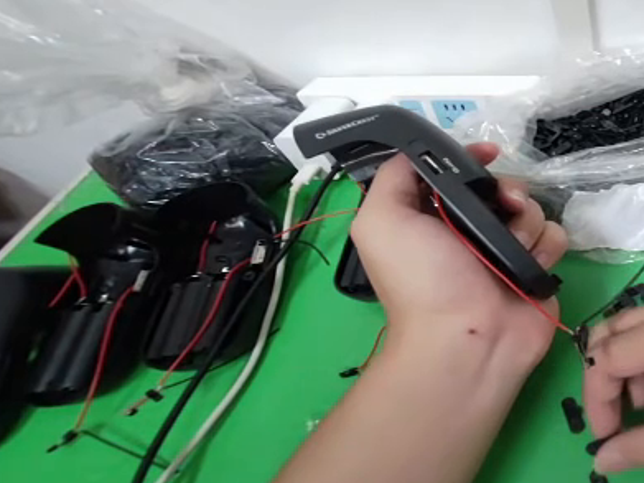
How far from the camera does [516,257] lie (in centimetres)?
19.1

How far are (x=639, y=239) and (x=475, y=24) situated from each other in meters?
0.215

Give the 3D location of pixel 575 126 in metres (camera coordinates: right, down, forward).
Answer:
(0.156, -0.101, 0.323)

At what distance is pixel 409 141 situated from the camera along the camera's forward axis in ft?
0.675

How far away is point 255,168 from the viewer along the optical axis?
1.350 feet

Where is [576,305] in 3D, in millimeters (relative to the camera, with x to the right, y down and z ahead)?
(130, 53, 278)

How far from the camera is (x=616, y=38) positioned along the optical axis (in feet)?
0.986

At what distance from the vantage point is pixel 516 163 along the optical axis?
0.891ft

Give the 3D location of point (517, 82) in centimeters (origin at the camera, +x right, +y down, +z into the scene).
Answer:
(11.7, -14.2, 33.5)

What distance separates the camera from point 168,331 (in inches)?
14.60

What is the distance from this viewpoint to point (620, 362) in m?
0.185

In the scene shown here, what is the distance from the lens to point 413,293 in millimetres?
193

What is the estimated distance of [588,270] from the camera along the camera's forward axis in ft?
0.927
